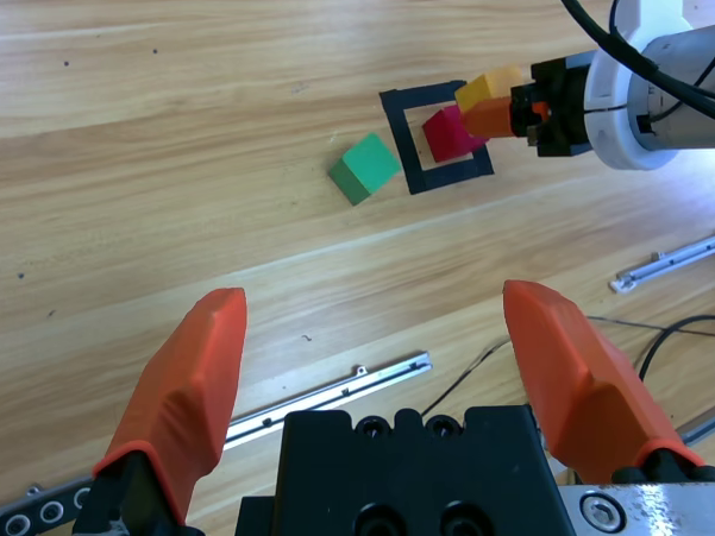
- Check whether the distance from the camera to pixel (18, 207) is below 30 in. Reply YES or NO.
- YES
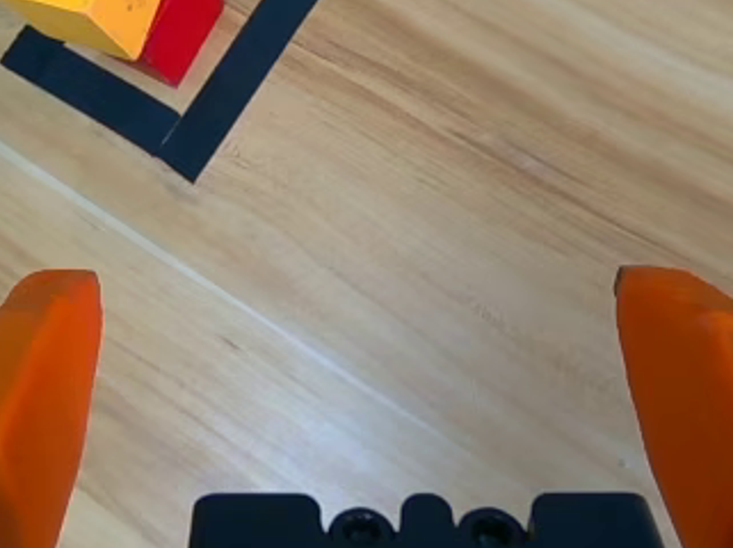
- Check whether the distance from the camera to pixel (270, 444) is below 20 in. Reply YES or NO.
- YES
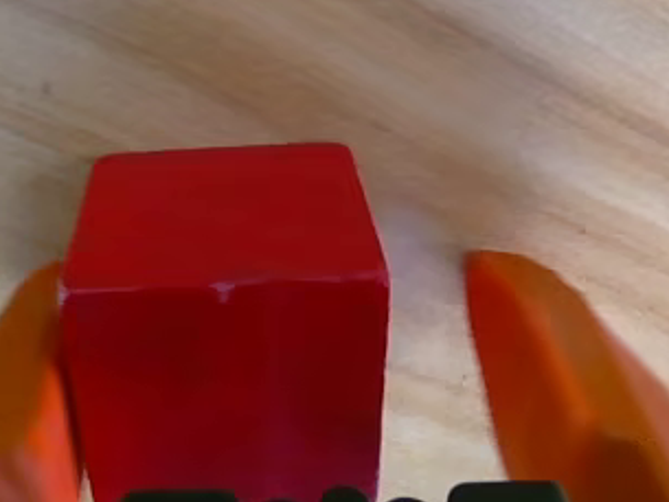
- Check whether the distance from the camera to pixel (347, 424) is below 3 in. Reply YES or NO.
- NO
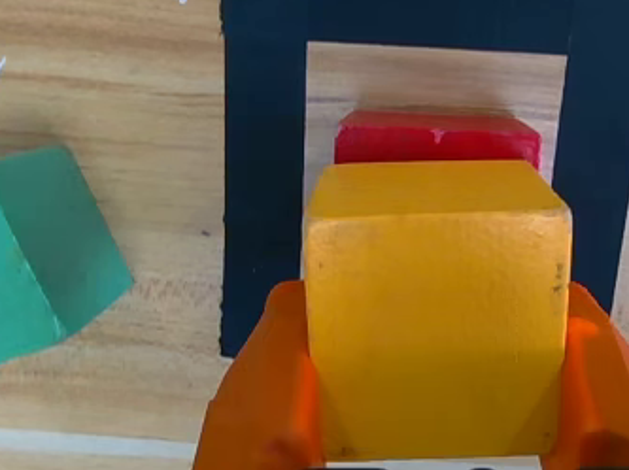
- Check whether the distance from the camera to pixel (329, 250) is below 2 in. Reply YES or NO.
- NO
